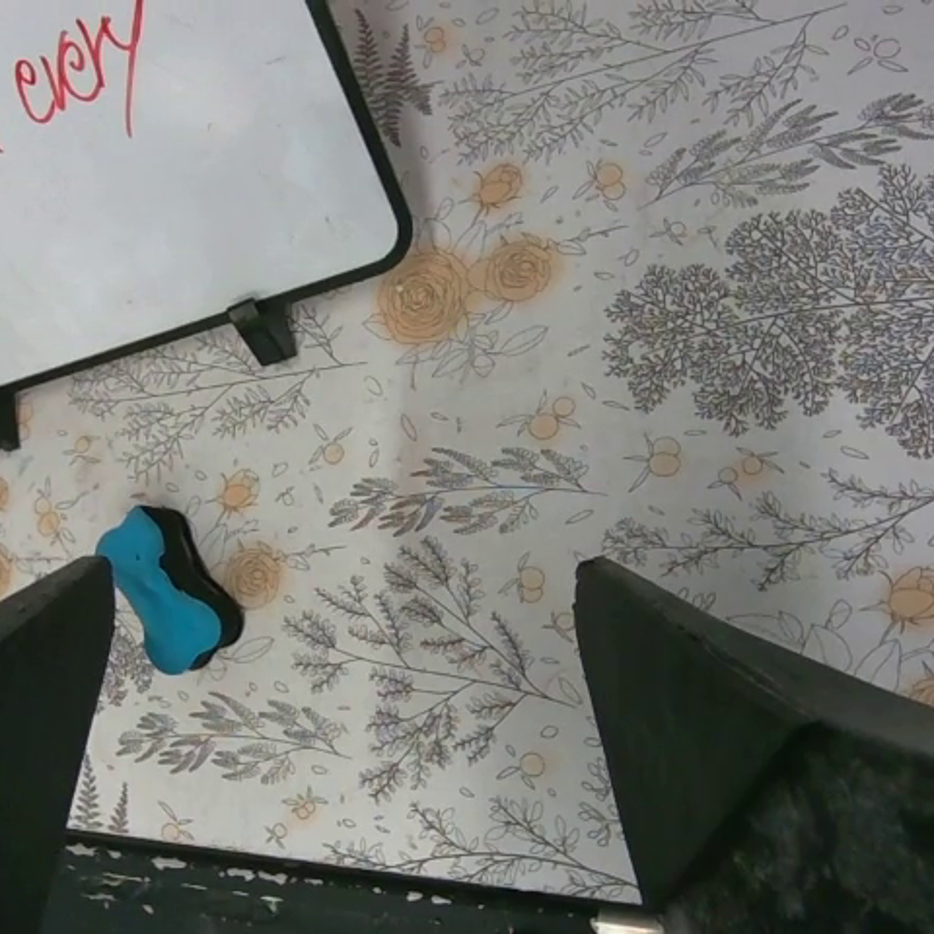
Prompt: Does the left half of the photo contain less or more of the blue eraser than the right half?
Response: More.

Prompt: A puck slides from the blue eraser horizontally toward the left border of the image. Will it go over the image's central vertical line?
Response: No.

